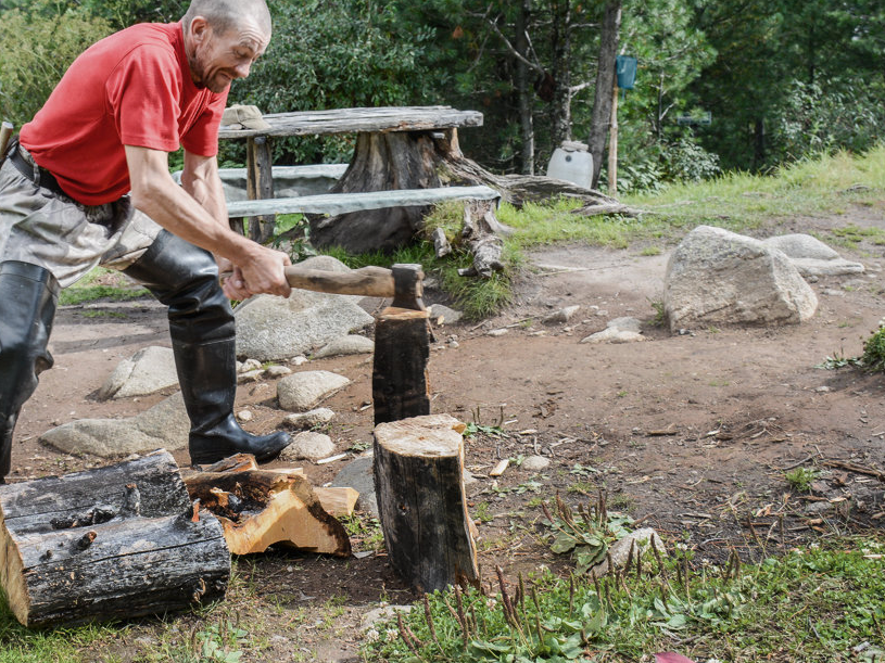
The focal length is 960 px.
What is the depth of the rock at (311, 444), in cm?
420.3
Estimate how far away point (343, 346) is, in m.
5.773
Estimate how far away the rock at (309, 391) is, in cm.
498.4
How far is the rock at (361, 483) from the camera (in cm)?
372.7
